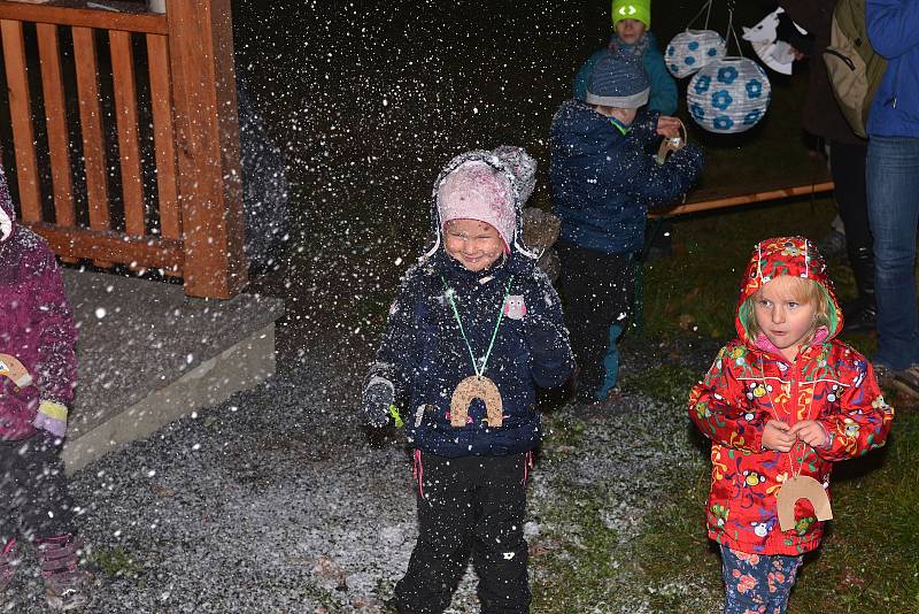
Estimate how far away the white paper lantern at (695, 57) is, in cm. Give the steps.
Edges: (666, 67), (721, 36)
Real size ≈ 33.5 cm
Apparent size = sqrt((721 - 666)^2 + (67 - 36)^2) = 63 px
Focal length ≈ 1140 px
Depth = focal length * real size / apparent size = 1140 * 33.5 / 63 = 606.2 cm
